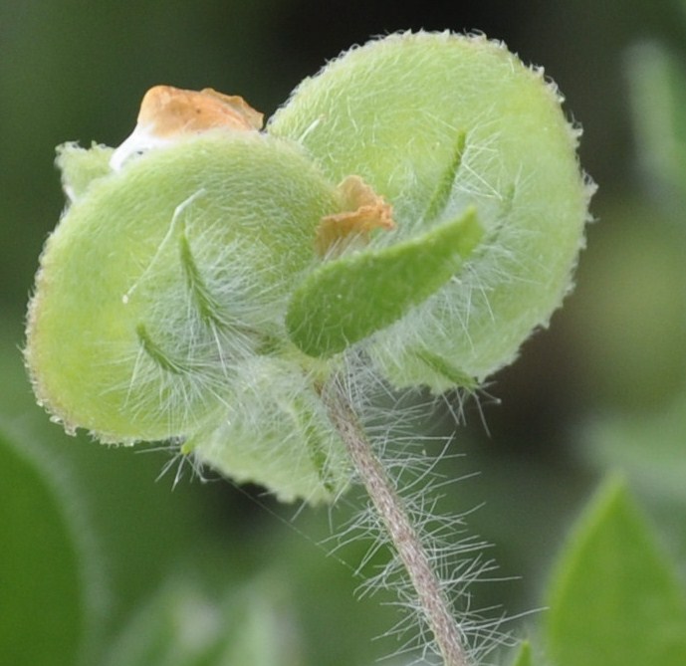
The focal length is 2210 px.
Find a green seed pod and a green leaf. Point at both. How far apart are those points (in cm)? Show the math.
Green seed pod: at (444, 173), depth ≈ 7.7 cm
Green leaf: at (375, 287), depth ≈ 7.3 cm
Offset across the image ≈ 0.5 cm
Depth offset = 7.7 - 7.3 = 0.4 cm
Straight-line distance = √(offset across the image² + depth offset²) = √(0.5² + 0.4²) = 0.6 cm
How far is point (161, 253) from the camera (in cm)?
7.5
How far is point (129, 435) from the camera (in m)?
0.078
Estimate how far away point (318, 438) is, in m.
0.081
